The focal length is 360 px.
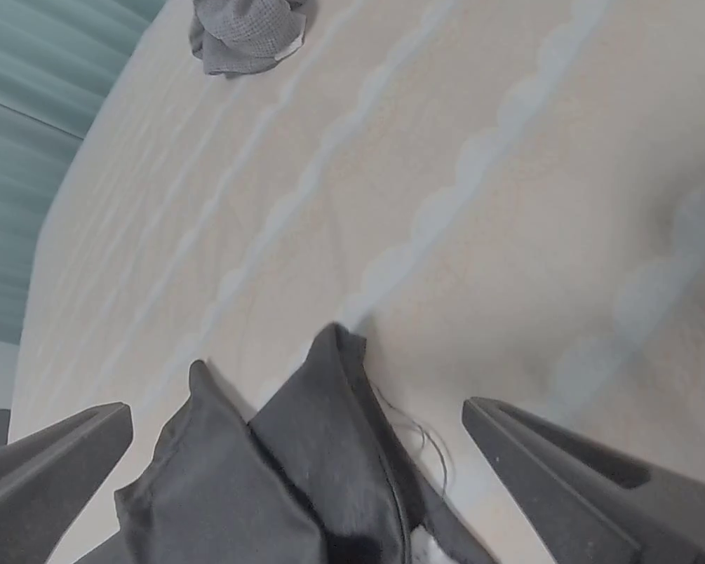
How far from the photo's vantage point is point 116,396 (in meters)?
0.284

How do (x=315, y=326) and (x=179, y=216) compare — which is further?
(x=179, y=216)

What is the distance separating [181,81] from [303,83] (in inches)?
11.15

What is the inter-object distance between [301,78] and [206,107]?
14.0 centimetres

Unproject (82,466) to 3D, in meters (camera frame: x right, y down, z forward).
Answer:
(-0.056, 0.043, 0.062)

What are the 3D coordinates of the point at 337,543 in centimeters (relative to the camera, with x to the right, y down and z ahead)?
(-0.2, 9.7, 12.2)

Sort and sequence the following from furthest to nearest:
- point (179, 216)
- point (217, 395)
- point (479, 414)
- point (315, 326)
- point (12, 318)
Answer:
1. point (12, 318)
2. point (179, 216)
3. point (217, 395)
4. point (315, 326)
5. point (479, 414)

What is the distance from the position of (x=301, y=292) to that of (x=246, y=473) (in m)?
0.089

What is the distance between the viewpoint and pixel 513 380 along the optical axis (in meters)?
0.116

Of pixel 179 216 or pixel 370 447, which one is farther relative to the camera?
pixel 179 216

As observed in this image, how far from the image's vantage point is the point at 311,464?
5.42 inches

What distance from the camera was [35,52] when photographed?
2.876 ft

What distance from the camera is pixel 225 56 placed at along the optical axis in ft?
0.833

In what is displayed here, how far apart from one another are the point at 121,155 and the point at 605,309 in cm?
64.1

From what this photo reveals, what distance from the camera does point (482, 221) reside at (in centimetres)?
13.3

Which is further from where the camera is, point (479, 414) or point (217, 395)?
point (217, 395)

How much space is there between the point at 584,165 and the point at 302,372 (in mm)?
132

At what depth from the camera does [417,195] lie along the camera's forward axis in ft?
0.496

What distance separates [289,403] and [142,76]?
78.5 centimetres

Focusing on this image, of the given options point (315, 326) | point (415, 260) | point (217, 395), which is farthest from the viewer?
point (217, 395)

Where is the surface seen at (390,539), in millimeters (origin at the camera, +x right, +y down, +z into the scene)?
(15, 88, 114)

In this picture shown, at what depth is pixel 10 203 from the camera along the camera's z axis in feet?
4.095

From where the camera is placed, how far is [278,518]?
0.453 feet
